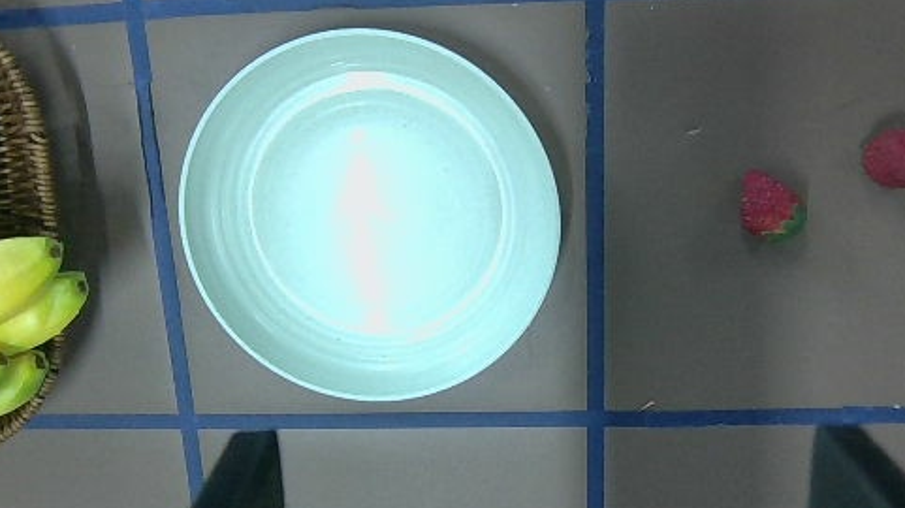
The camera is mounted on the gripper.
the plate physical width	8 inches
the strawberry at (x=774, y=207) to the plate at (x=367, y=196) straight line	8 inches
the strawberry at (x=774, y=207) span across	1 inch
